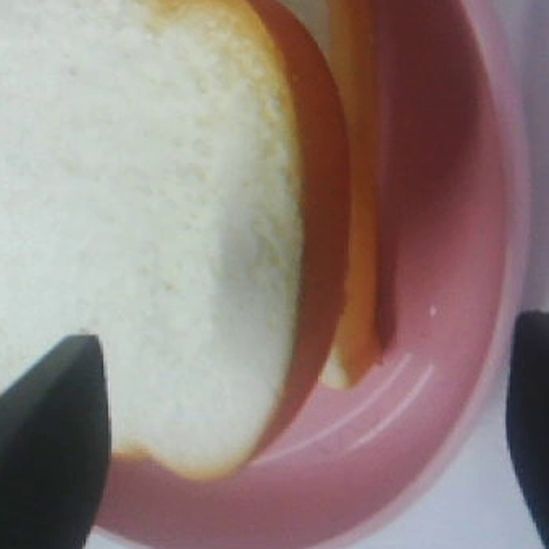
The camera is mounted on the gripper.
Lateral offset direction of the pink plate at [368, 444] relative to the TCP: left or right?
Right.
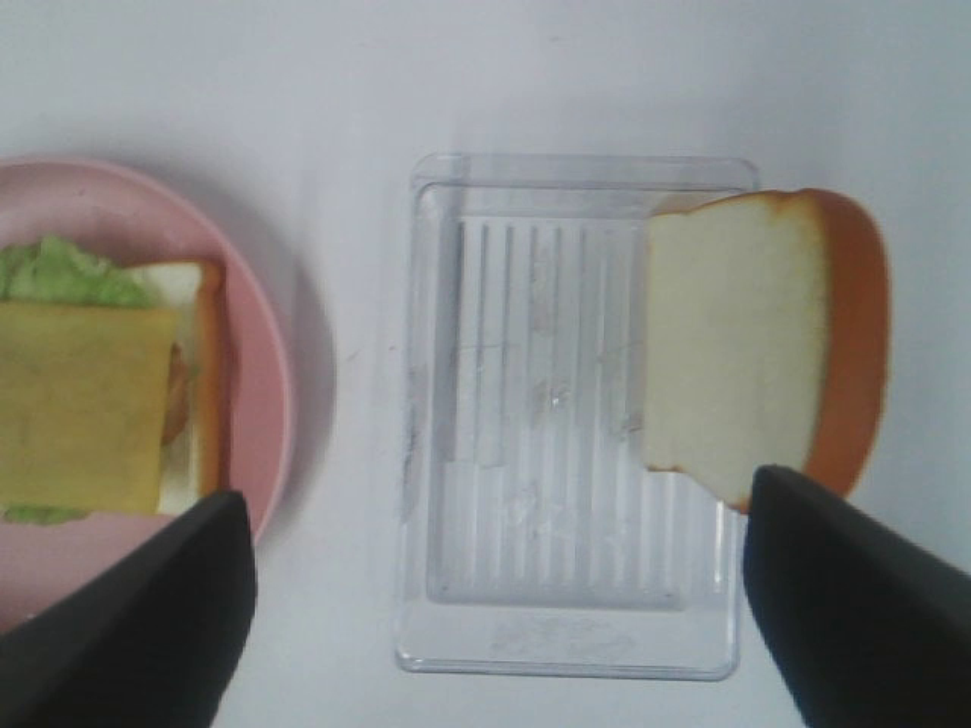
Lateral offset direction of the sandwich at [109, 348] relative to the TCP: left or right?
Left.
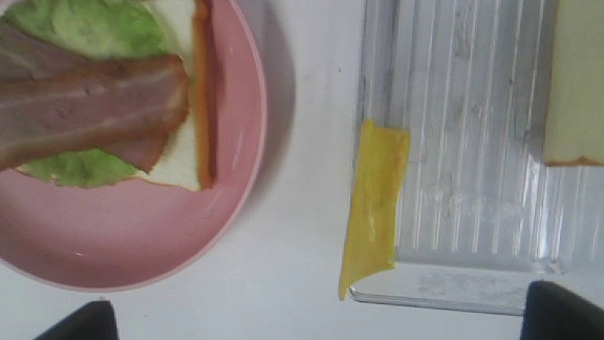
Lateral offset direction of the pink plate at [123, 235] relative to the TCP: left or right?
Left.
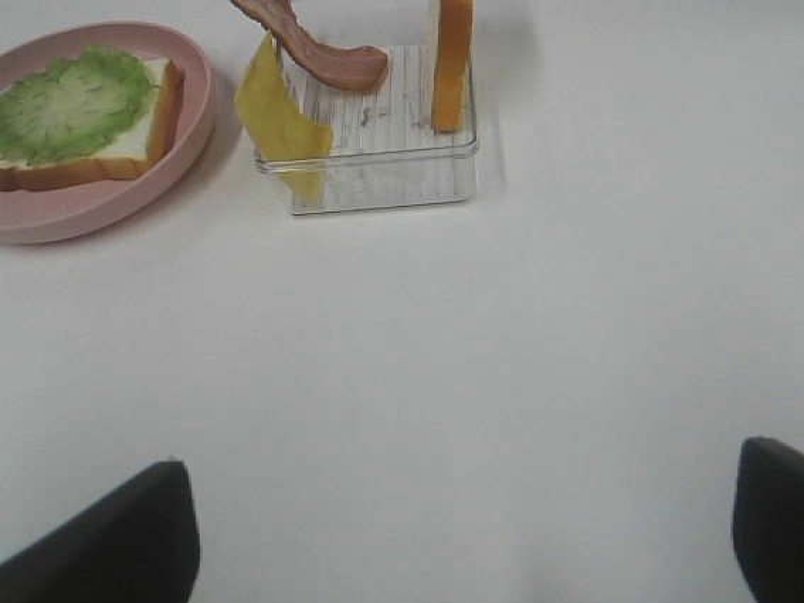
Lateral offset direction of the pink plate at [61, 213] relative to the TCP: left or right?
Left.
